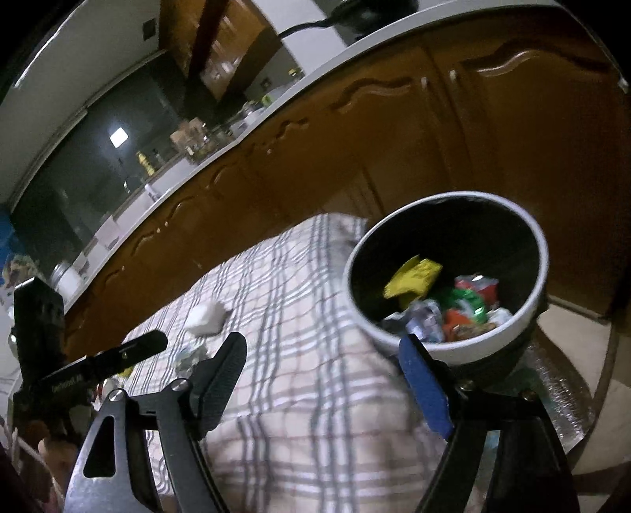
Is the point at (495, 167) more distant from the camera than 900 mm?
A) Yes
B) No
B
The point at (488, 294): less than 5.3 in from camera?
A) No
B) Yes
A
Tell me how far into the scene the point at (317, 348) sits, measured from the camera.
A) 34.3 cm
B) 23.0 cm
B
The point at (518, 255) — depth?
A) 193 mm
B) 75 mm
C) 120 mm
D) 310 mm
A
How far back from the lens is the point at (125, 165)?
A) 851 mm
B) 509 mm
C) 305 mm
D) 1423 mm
D
